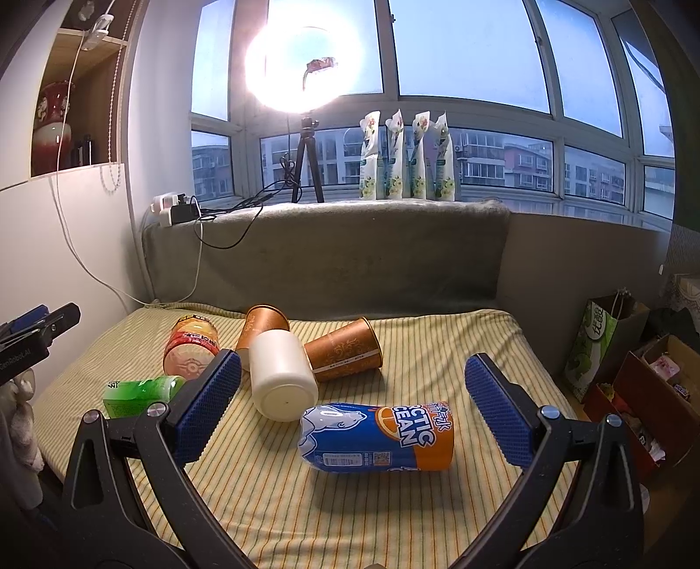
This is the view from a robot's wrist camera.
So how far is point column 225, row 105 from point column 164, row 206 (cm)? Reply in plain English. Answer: The distance from point column 225, row 105 to point column 164, row 206 is 81.6 cm.
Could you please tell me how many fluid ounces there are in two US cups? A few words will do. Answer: 16 US fluid ounces
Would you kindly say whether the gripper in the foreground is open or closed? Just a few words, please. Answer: The gripper is open
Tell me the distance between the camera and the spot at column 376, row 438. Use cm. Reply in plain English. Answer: Relative to the camera, the spot at column 376, row 438 sits at a depth of 17.7 cm.
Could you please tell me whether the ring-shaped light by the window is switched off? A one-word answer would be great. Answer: No
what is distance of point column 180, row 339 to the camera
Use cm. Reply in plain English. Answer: Along the camera's viewing axis, point column 180, row 339 is 27.4 cm out.
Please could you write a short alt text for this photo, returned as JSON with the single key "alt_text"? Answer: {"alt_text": "A robot gripper facing drink containers and other packaging lying on a striped cloth, with large windows behind"}
